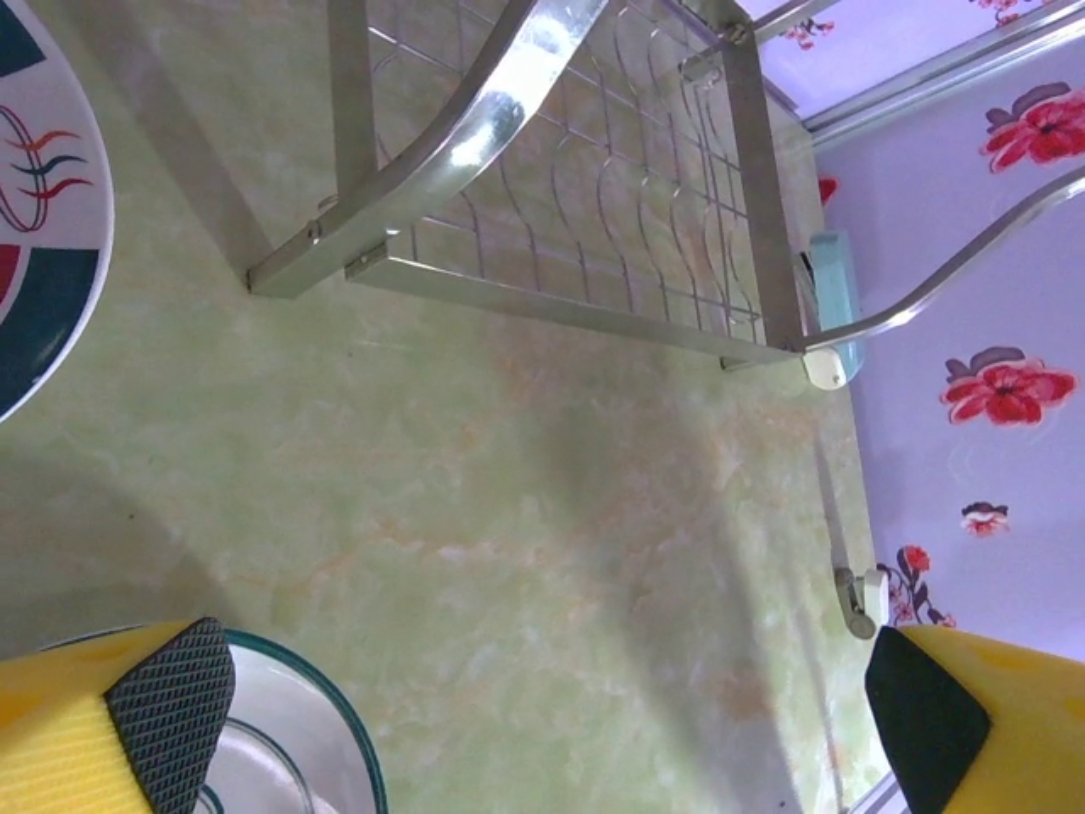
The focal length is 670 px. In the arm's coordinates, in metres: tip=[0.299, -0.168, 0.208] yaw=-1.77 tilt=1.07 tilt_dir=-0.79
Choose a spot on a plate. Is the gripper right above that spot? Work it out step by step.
Plate: at (55, 168)
Where the gripper would land: (146, 609)
Offset right in the picture ≈ -0.057 m
Offset up in the picture ≈ 0.134 m
Picture right, in the arm's axes = (cos(yaw), sin(yaw)) = (cos(-1.77), sin(-1.77)) = (-0.198, -0.980)
Picture up, in the arm's axes = (-sin(yaw), cos(yaw)) = (0.980, -0.198)
Move = offset right × picture right + offset up × picture up = -0.057 × (-0.198, -0.980) + 0.134 × (0.980, -0.198) = (0.143, 0.029) m
New position = tip + move = (0.299, -0.168) + (0.143, 0.029) = (0.442, -0.139) m
Distance to move = √(0.143² + 0.029²) = 0.146 m
Lined up (within 0.02 m)? 0.146 ≥ 0.02, so no
